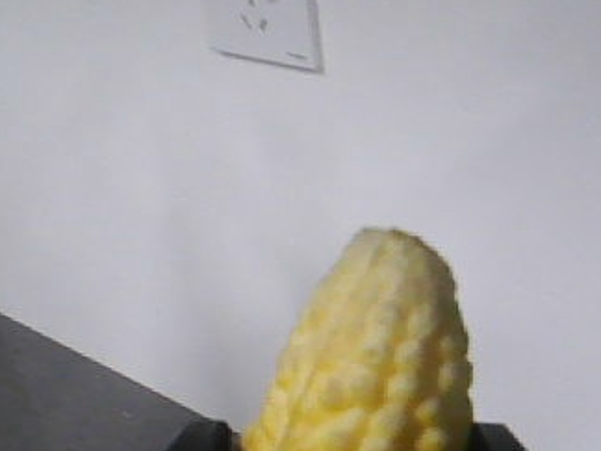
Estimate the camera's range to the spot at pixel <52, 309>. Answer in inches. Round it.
37 inches.
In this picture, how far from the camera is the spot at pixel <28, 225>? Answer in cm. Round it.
90 centimeters.
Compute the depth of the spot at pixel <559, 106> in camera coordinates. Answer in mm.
459 millimeters.
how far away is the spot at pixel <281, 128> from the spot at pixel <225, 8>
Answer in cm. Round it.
8 centimeters.
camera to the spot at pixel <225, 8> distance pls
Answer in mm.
582 millimeters.
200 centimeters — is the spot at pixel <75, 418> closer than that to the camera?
Yes.
